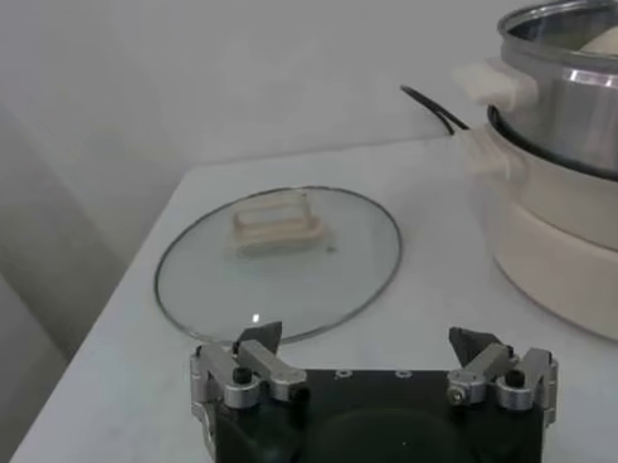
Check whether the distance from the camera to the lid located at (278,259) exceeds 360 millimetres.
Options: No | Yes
Yes
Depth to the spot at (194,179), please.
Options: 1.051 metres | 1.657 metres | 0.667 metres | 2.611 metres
0.667 metres
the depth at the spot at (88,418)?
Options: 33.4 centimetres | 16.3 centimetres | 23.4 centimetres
33.4 centimetres
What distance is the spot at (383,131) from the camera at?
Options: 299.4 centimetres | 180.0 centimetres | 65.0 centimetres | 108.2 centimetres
65.0 centimetres
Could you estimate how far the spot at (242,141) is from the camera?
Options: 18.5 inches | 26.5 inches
26.5 inches
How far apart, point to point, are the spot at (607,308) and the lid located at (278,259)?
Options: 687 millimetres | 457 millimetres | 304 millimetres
304 millimetres
